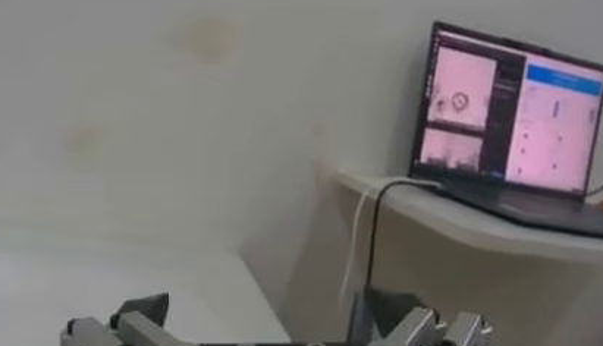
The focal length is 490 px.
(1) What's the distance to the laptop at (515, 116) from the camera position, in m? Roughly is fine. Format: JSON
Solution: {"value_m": 0.86}
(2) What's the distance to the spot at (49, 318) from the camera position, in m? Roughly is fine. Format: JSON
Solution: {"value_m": 0.43}
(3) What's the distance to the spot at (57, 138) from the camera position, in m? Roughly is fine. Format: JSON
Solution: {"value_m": 0.67}
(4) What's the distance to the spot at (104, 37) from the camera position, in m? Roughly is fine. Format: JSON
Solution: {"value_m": 0.67}
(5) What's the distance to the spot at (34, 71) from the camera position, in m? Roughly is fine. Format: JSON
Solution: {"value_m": 0.65}
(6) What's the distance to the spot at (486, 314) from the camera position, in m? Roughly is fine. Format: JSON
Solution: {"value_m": 0.95}
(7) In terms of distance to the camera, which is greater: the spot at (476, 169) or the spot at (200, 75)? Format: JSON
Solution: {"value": "spot at (476, 169)"}
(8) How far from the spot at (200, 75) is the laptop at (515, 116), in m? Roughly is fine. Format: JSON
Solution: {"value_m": 0.53}
